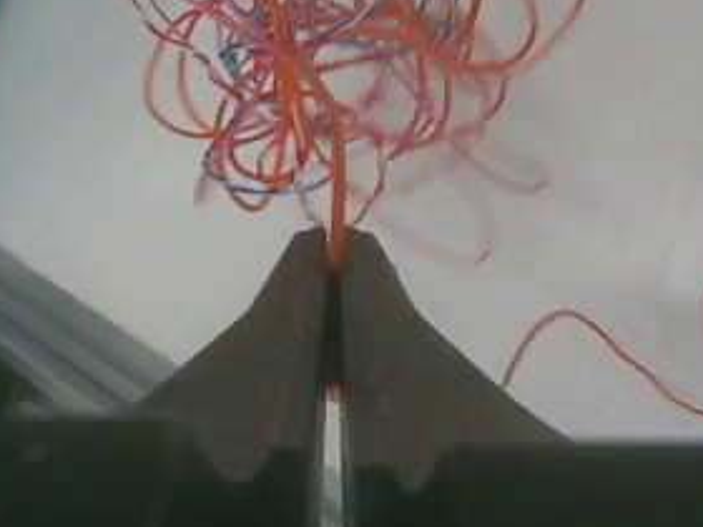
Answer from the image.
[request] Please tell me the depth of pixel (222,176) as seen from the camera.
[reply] 45.0 cm
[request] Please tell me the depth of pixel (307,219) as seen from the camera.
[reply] 43.4 cm
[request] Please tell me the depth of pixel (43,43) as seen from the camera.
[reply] 49.3 cm
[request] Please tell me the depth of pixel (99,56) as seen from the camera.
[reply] 47.9 cm
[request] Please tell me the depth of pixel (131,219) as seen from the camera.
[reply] 46.7 cm
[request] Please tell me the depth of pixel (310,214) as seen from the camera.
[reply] 43.3 cm
